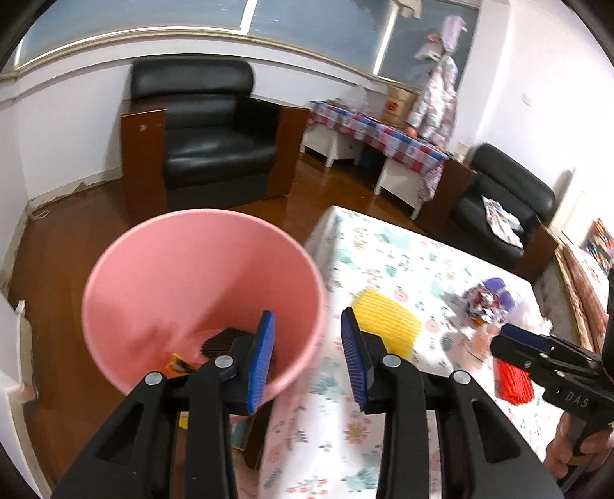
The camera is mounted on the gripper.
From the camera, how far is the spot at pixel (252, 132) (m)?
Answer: 1.172 metres
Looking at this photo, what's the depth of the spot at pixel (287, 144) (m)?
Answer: 1.128 metres
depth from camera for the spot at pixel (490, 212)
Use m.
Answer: 1.150 metres
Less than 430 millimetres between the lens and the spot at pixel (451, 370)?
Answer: Yes
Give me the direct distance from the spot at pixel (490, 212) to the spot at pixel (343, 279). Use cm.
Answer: 141.7 centimetres
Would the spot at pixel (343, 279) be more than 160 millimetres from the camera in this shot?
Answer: Yes
